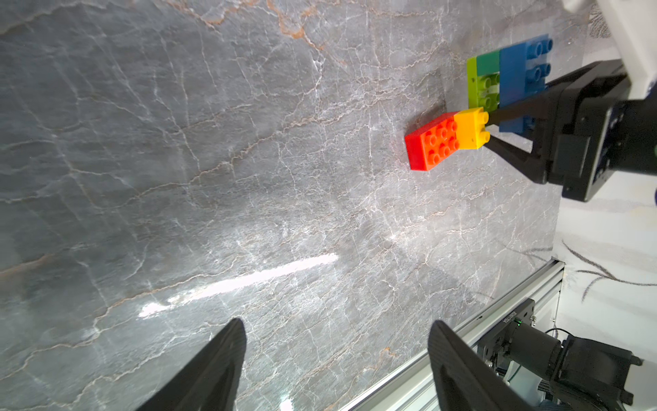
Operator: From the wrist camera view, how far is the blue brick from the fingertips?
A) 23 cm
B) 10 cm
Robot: A) 23 cm
